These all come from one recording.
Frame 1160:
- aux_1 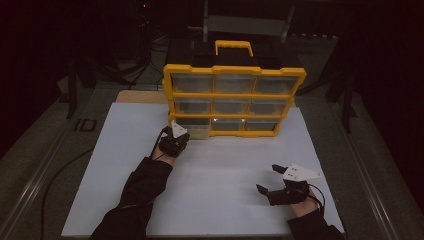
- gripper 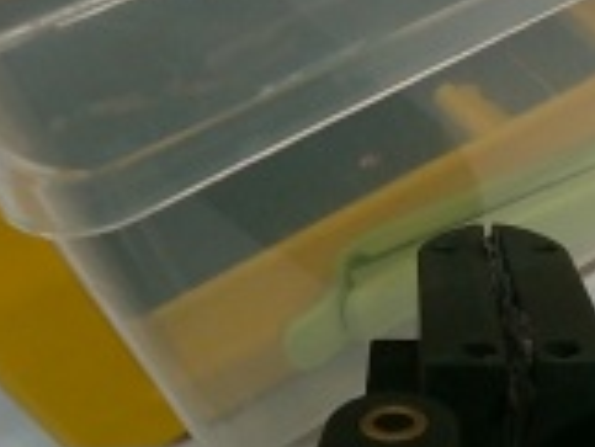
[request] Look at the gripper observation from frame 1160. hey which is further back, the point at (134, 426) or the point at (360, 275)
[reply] The point at (134, 426).
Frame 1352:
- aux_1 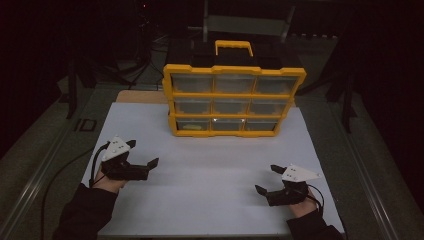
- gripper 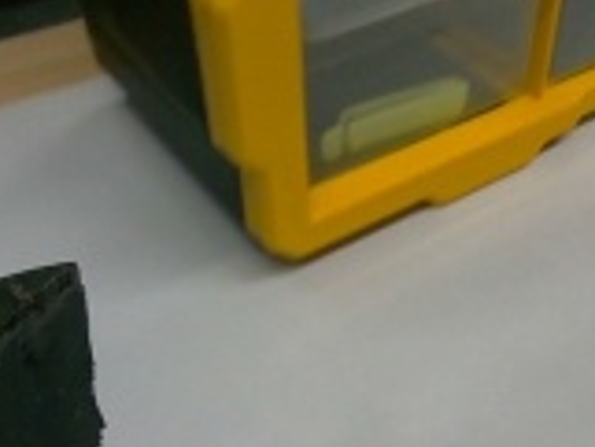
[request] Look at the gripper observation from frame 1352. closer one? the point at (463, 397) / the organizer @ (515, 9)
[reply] The point at (463, 397).
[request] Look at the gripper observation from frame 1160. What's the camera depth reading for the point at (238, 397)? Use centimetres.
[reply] 11.6 cm.
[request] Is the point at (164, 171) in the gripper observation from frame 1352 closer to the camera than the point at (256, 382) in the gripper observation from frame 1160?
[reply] No.
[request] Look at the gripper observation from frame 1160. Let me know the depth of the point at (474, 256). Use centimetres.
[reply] 9.7 cm.
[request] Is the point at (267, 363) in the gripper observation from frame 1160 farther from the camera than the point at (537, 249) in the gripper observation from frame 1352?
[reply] No.
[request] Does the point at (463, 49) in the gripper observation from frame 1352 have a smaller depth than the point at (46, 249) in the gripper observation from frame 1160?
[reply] No.
